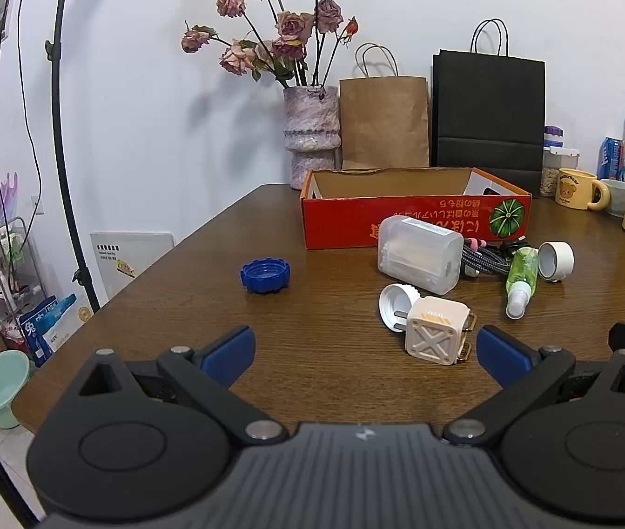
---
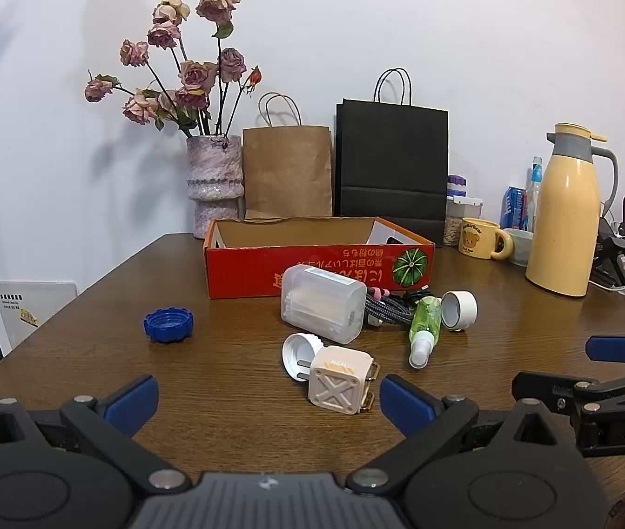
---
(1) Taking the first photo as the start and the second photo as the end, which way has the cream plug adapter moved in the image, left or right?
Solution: Left
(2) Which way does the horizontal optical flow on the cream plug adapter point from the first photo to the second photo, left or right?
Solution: Left
